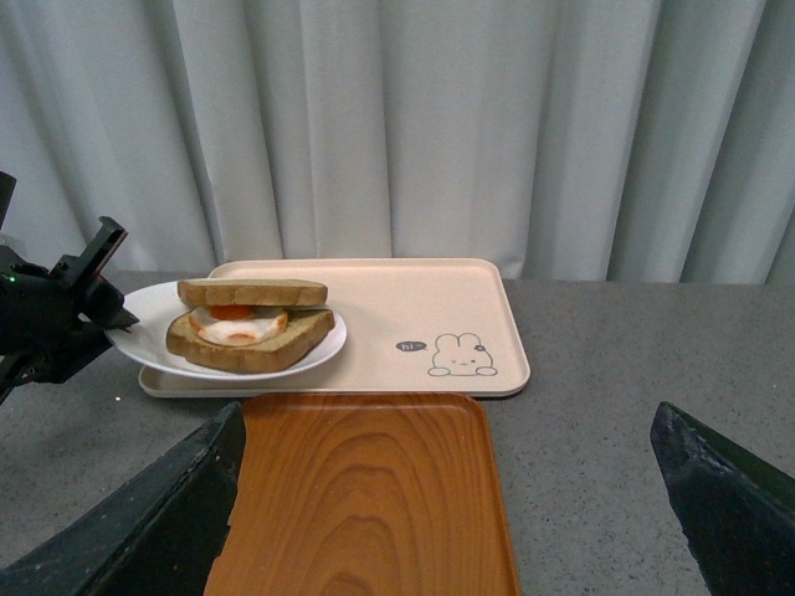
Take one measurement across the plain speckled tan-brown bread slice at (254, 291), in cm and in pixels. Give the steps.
Real size ≈ 14.1 cm
Endpoints: (178, 293), (327, 291)
Apparent size = √((327 − 178)² + (293 − 291)²) = 149 px
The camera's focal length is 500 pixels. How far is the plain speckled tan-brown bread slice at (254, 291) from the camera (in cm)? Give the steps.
Distance from the camera = focal length × real size / apparent size = 500 × 14.1 / 149 = 47.3 cm
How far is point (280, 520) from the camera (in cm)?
34.7
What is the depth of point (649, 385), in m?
0.468
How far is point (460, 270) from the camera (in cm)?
66.3
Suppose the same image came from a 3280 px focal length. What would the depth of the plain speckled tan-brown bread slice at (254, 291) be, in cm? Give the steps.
Distance from the camera = focal length × real size / apparent size = 3280 × 14.1 / 149 = 310.4 cm
